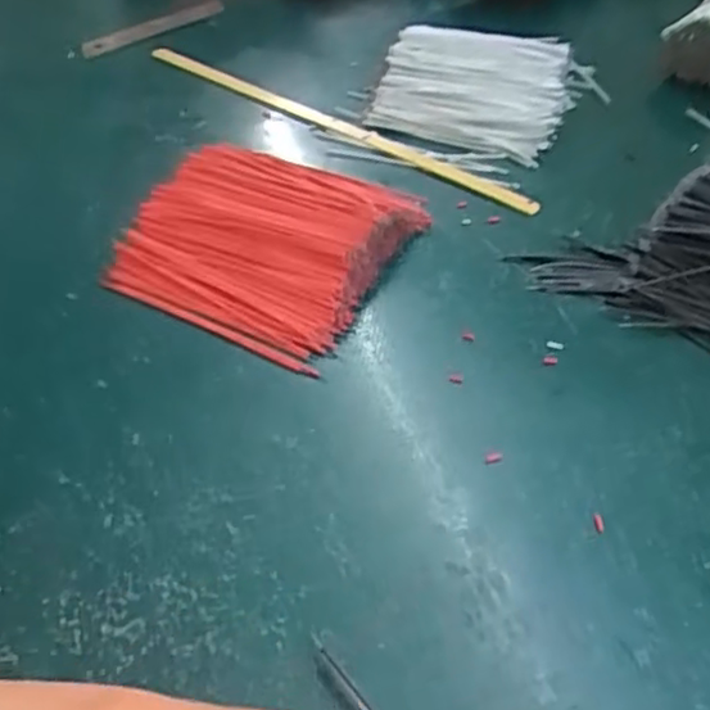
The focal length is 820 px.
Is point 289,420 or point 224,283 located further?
point 224,283

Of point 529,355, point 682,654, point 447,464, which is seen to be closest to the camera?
point 682,654

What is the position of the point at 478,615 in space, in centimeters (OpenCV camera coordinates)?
(2.9, 6.2, 19.7)

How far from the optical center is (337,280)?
0.916 ft

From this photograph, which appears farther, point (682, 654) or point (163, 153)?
point (163, 153)

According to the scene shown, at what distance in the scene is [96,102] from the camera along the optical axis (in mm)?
383

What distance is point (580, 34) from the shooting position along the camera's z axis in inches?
23.21

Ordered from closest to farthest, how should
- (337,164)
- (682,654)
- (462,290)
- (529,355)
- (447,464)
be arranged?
(682,654), (447,464), (529,355), (462,290), (337,164)

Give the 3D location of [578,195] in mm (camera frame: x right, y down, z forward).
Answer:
(93, -66, 342)

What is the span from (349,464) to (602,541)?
7.0 cm

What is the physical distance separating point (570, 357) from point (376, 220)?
8.4 cm

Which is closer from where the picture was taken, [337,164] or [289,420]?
[289,420]

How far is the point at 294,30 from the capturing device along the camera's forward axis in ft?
1.548

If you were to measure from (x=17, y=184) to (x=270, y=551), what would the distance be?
0.215 meters

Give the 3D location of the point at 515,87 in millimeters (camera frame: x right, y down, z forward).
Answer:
(74, -124, 379)

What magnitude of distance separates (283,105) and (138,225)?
0.431 ft

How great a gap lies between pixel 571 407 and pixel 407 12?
334mm

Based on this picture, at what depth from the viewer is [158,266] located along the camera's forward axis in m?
0.290

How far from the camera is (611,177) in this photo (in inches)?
14.00

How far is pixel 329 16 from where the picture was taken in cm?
48.1

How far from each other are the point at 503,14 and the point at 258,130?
21.8 centimetres

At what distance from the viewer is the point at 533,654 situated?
190mm

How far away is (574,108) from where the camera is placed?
0.396m
